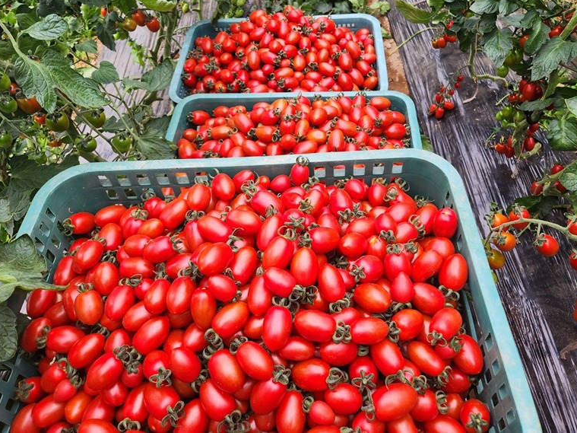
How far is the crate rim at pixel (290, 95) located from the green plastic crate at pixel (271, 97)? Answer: 3.3 cm.
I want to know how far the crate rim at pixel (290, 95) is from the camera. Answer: 77.2 cm.
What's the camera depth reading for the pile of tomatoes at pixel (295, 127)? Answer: 68.8 cm.
